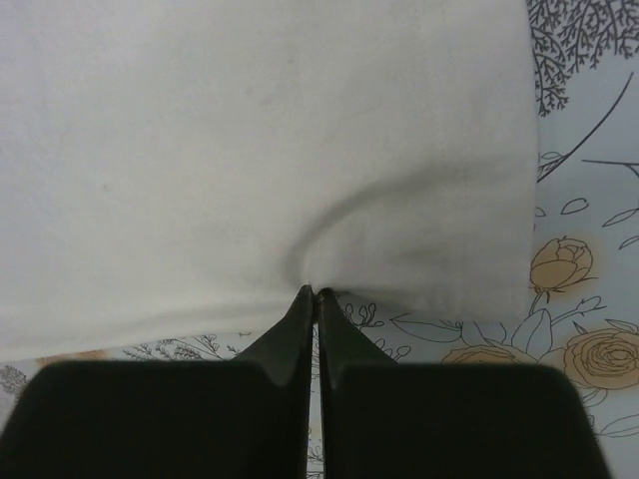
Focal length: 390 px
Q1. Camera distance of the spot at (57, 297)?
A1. 21.8 cm

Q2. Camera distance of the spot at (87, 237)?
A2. 18.7 cm

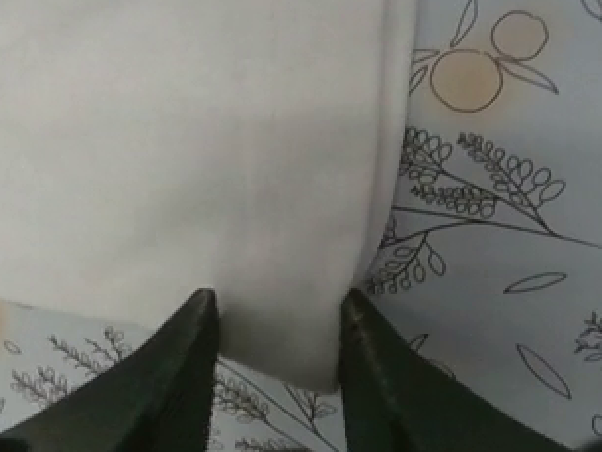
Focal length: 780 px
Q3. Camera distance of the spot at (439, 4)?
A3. 12.4 cm

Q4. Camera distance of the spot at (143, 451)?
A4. 7.6 cm

